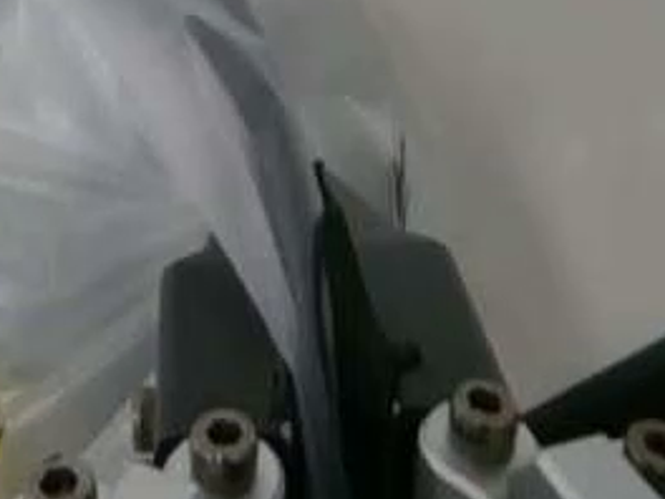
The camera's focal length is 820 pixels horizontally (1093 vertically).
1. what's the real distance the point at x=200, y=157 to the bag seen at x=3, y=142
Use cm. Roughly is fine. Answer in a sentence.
A straight line from the point at x=200, y=157 to the bag seen at x=3, y=142 would be 4 cm long.
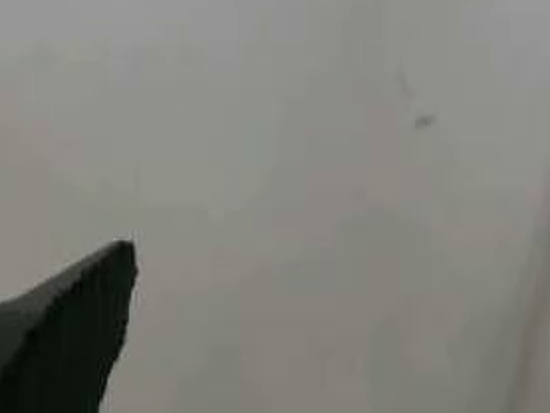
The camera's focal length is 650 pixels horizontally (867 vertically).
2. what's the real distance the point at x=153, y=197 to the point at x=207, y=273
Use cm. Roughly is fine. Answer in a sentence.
A straight line from the point at x=153, y=197 to the point at x=207, y=273 would be 5 cm long.
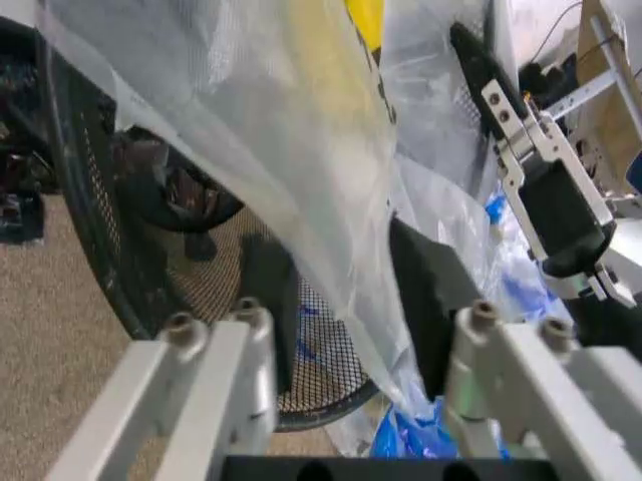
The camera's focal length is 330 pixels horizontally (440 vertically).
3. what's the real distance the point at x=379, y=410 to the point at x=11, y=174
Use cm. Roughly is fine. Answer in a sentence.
A straight line from the point at x=379, y=410 to the point at x=11, y=174 would be 53 cm long.
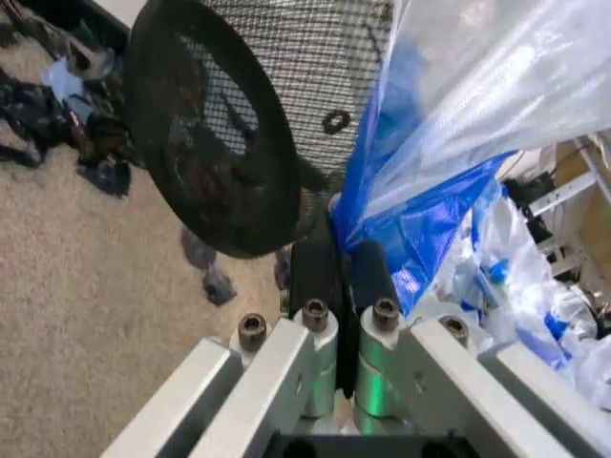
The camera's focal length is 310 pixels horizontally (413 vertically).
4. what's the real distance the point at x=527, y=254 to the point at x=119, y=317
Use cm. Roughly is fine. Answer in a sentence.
A straight line from the point at x=527, y=254 to the point at x=119, y=317 would be 101 cm long.
